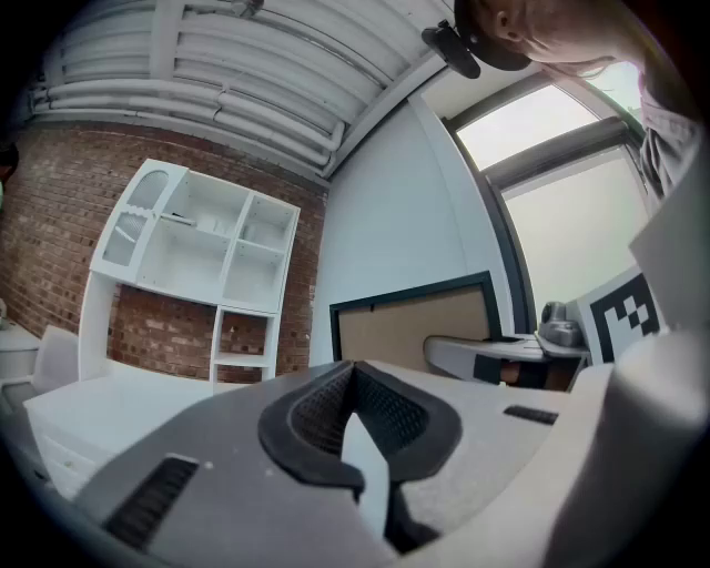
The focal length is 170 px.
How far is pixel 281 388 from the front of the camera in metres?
0.070

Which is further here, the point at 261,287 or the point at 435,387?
the point at 261,287

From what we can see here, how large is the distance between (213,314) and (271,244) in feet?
1.896

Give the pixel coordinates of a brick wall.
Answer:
[43,223]

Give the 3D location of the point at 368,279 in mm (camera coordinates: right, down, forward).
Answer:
(71, -17, 826)

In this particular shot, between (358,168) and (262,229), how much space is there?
0.896 metres

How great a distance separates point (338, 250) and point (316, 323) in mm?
539

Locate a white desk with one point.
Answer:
(89, 401)

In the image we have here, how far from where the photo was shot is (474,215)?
0.445 m

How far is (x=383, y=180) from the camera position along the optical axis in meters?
0.917

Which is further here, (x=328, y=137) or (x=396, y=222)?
(x=328, y=137)

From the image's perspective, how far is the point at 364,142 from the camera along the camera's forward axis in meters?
1.269

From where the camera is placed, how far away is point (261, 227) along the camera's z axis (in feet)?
3.386

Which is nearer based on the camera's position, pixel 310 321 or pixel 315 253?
pixel 310 321

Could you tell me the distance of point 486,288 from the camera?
131 mm

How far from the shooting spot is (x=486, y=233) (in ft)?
1.339

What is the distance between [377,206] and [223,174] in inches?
47.54

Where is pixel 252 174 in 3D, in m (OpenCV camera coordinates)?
(-0.838, -0.887, 1.109)

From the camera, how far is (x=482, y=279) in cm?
13.4
